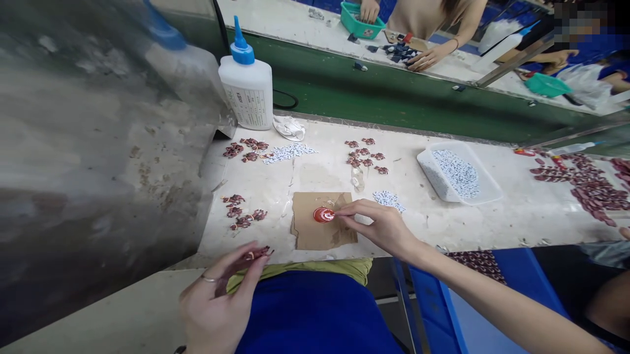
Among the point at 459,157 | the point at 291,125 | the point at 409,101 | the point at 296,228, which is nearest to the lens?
the point at 296,228

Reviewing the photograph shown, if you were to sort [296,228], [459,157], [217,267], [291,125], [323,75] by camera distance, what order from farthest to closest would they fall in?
[323,75] > [459,157] > [291,125] > [296,228] > [217,267]

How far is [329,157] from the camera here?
365 mm

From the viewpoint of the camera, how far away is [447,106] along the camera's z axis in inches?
23.13

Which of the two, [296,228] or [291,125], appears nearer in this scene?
[296,228]

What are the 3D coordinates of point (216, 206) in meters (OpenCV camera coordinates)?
(-0.170, 0.067, 0.275)

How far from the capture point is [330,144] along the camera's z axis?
0.380 meters

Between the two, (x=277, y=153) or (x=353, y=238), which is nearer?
(x=353, y=238)

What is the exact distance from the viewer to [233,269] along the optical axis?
7.94 inches

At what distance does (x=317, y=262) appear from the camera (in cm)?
40.3

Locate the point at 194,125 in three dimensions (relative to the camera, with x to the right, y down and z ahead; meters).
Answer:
(-0.138, -0.082, 0.179)

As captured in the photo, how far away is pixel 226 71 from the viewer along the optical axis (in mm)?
208

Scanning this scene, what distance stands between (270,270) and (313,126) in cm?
47.3

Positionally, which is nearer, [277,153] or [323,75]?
[277,153]

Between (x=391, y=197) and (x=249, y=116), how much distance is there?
0.380 m

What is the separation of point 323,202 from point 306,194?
4.1 cm

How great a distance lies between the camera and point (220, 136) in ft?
1.055

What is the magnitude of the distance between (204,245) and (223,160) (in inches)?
7.93

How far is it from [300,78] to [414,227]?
0.614 m

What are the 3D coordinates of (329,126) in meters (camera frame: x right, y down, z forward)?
(0.046, -0.177, 0.399)

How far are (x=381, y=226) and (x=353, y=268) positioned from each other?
31.8cm

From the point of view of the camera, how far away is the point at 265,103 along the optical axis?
263 millimetres

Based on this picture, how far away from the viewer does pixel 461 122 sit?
559 millimetres
